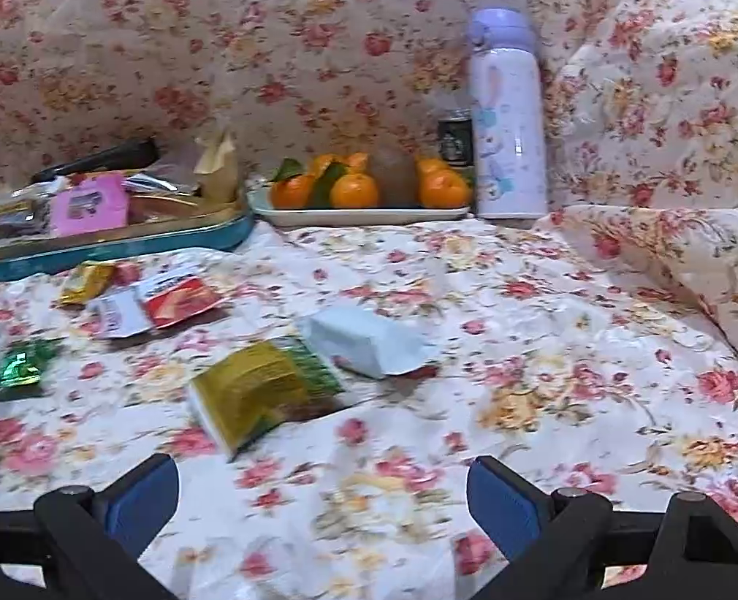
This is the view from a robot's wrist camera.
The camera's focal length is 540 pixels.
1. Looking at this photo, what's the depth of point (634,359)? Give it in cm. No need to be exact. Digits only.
27
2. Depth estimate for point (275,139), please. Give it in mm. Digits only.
551
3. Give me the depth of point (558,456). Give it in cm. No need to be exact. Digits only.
22
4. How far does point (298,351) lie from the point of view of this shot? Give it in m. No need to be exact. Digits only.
0.25
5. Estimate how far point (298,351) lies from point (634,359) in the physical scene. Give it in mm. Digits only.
178
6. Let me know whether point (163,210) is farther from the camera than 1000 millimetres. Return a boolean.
false
